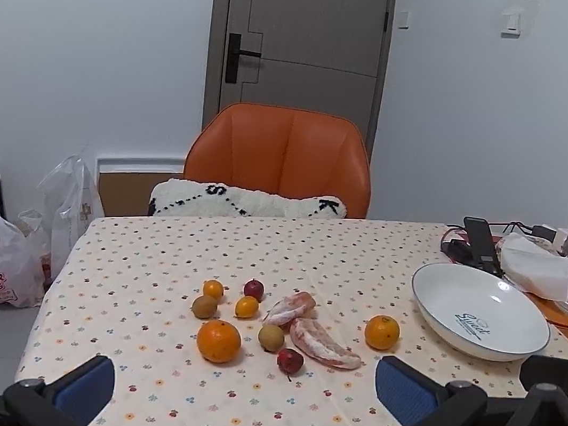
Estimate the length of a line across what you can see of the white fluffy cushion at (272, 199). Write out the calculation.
Actual size: about 46.6 cm
Edge pixels: (150, 197), (341, 201)
Apparent size = sqrt((341 - 150)^2 + (201 - 197)^2) = 191 px
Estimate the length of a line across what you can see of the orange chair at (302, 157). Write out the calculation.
Actual size: about 44.4 cm
Edge pixels: (200, 133), (370, 173)
Apparent size = sqrt((370 - 200)^2 + (173 - 133)^2) = 175 px
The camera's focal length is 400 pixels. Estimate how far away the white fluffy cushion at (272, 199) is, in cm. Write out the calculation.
Distance from the camera = focal length * actual size / apparent size = 400 * 46.6 / 191 = 97.6 cm
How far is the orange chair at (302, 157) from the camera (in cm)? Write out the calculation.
Distance from the camera = focal length * actual size / apparent size = 400 * 44.4 / 175 = 101.5 cm
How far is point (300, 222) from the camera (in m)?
0.711
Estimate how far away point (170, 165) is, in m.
1.806
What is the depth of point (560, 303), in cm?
53.5
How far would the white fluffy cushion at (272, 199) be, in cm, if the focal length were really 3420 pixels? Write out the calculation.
Distance from the camera = focal length * actual size / apparent size = 3420 * 46.6 / 191 = 834.4 cm
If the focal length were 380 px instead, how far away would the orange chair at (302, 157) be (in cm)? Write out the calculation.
Distance from the camera = focal length * actual size / apparent size = 380 * 44.4 / 175 = 96.4 cm
